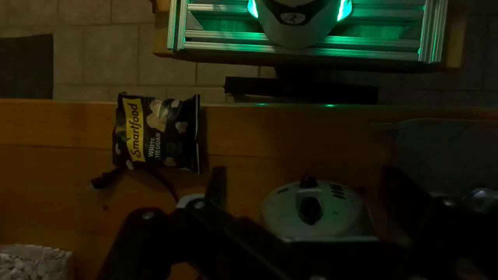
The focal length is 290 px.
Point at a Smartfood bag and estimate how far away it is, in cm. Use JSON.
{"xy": [157, 134], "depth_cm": 43.5}
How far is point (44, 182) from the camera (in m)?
0.53
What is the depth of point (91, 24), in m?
1.43
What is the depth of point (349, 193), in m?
0.36
